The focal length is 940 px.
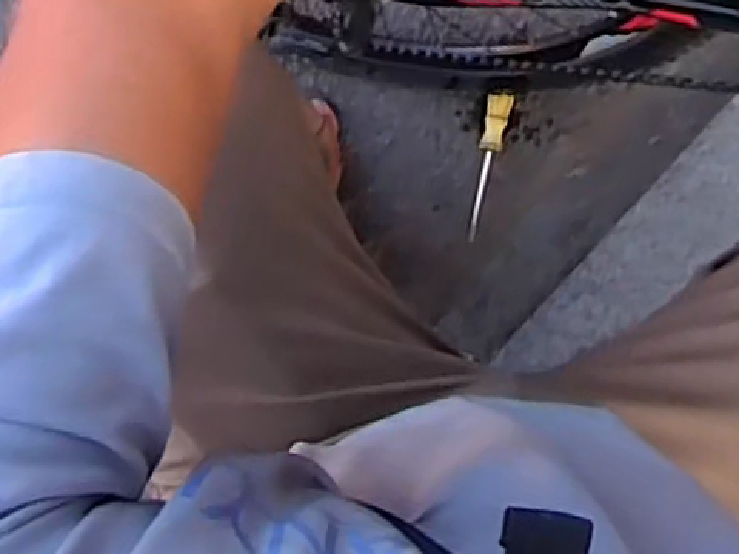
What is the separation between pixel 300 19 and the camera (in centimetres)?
74.8

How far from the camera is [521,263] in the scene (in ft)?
3.225

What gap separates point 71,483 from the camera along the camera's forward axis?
25.4 centimetres

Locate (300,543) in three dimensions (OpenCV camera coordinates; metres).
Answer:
(-0.021, 0.080, 0.283)

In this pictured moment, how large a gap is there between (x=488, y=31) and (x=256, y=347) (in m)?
0.558

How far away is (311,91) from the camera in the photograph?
40.44 inches

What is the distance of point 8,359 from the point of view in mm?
251

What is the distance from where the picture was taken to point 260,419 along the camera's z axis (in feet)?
1.862

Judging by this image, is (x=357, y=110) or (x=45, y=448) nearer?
(x=45, y=448)

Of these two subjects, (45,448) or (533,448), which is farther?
(533,448)

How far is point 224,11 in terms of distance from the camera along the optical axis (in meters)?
0.316

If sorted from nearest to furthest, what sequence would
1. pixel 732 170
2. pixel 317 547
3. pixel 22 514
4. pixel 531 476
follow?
pixel 22 514
pixel 317 547
pixel 531 476
pixel 732 170

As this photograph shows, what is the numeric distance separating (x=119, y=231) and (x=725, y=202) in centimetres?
81.2

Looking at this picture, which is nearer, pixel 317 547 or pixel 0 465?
pixel 0 465

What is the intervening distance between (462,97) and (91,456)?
2.592 ft

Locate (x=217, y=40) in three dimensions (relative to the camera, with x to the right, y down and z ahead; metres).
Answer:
(-0.051, -0.079, 0.317)

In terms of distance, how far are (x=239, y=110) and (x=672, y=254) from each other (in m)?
0.575

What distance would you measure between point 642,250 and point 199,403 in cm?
56.8

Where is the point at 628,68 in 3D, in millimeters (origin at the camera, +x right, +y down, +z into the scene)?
(216, -174, 789)

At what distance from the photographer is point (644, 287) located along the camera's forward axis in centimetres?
96.8

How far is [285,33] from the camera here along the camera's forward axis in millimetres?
738

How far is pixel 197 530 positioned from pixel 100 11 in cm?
16.4

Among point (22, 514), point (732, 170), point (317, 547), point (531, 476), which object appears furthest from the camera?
point (732, 170)
